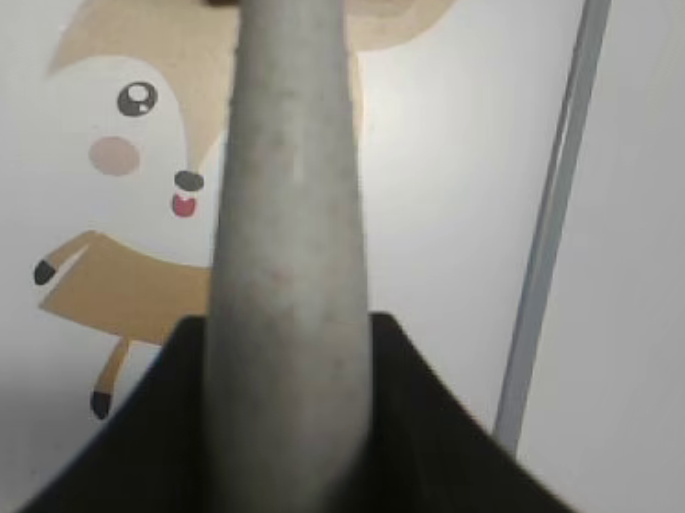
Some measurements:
Query: which one closer to camera, the surface at (283, 125) or the surface at (92, 364)?
Result: surface at (283, 125)
Query: how far away is the surface at (450, 157) from the camera in this shot
Give it in inches.
Result: 10.6
Query: I'm checking: the handle at (285, 159) further than 2 in from the camera?
Result: Yes
Query: What's the spatial distance between the surface at (57, 83) and the handle at (285, 159)? Give it in inches.
Result: 6.7
Query: Report the depth value at the surface at (630, 225). Give it in inches.
Result: 11.1
Query: I want to know how far the surface at (56, 388) is from the camera. Give it in inches.
Result: 9.9
Query: Quick one: depth of the surface at (638, 376)? Give it in inches.
Result: 11.2
